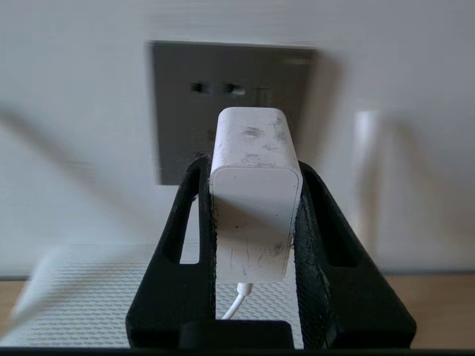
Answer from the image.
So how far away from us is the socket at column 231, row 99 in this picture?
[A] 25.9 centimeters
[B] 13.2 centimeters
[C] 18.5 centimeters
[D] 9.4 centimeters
C
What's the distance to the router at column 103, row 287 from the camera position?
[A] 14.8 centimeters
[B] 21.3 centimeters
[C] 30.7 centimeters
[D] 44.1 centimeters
B
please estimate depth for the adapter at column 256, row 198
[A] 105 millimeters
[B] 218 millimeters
A
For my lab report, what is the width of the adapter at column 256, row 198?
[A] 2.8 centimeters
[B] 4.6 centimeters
A
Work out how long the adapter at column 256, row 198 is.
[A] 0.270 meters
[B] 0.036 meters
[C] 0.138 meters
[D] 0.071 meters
D
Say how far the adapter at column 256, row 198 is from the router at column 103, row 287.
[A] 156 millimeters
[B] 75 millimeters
A
